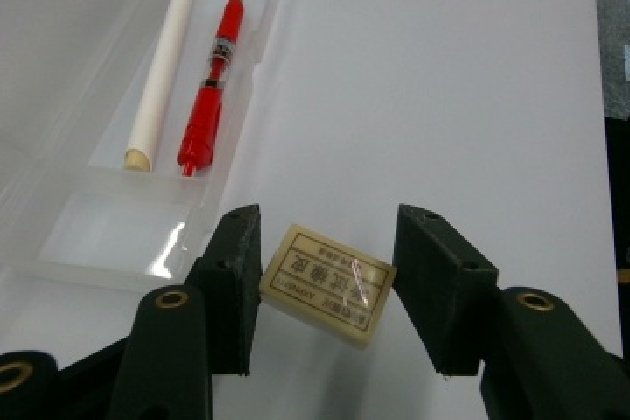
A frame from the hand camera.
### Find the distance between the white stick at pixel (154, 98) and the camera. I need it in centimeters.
18.6 centimeters

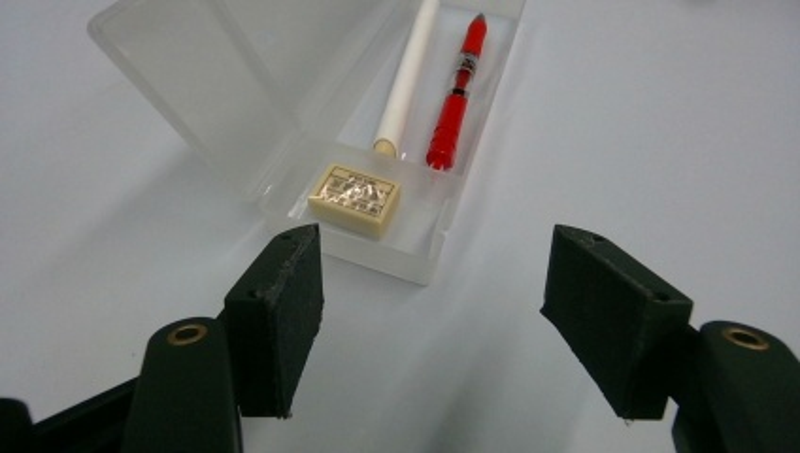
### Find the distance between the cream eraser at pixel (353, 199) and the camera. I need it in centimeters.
16.7 centimeters

